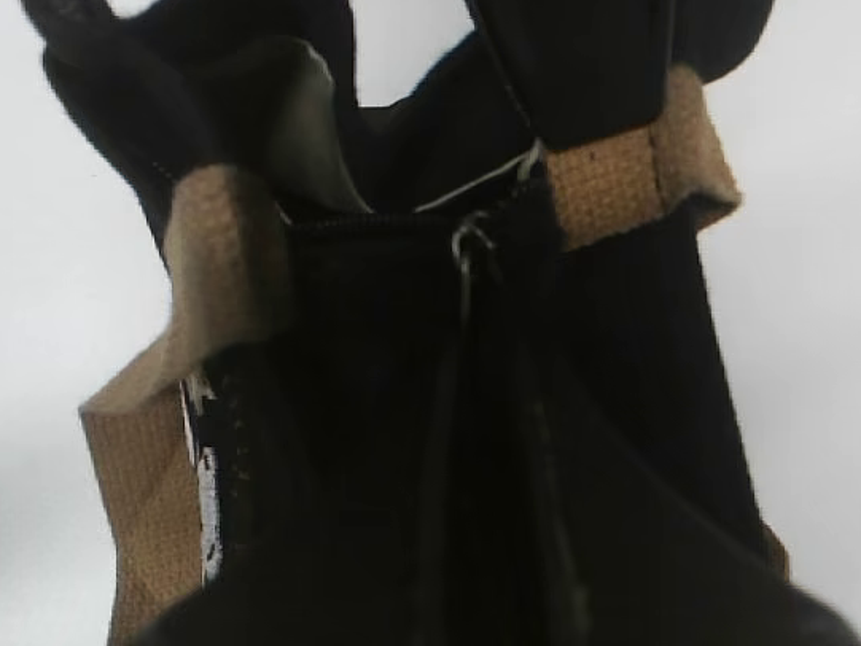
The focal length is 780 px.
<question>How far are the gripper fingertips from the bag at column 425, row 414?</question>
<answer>30 mm.</answer>
